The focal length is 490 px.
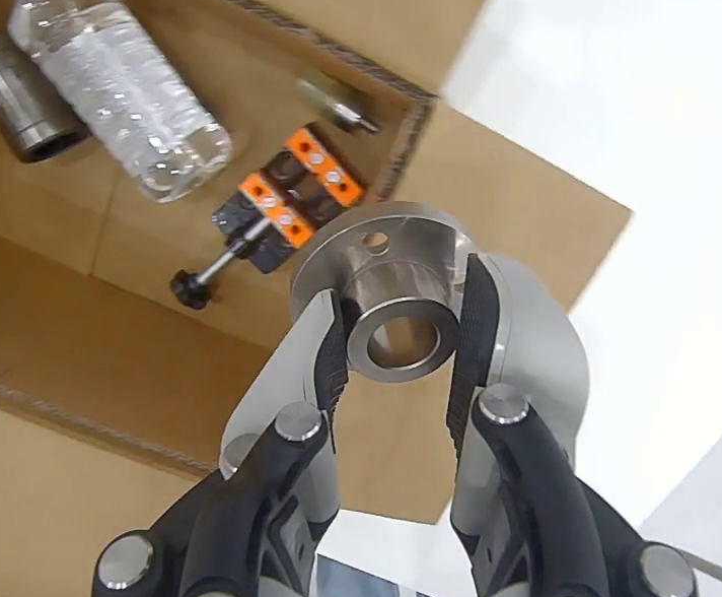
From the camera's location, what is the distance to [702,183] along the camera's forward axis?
35.7cm

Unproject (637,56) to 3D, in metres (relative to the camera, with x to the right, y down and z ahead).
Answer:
(0.199, -0.171, 0.325)

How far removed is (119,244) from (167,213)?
0.048 meters

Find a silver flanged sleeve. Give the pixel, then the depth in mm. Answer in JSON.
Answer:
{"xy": [377, 260], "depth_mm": 138}

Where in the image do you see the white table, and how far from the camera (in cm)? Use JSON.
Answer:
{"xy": [669, 84], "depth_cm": 33.1}

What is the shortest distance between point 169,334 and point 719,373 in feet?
1.535

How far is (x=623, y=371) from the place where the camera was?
1.391 ft

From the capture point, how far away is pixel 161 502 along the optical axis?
282 millimetres

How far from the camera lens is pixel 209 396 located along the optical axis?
348 millimetres

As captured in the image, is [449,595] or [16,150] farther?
[449,595]

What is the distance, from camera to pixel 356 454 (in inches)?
11.30

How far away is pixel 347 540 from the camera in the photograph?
0.509 meters

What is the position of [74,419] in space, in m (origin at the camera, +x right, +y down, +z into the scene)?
(-0.154, 0.067, 0.285)

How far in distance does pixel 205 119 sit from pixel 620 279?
341 millimetres

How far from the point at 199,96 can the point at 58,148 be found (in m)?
0.103

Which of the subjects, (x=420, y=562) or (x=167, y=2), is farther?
(x=420, y=562)

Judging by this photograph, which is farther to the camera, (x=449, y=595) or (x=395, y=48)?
(x=449, y=595)

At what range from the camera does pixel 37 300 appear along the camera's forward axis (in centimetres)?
36.0

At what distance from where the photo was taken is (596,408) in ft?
1.442
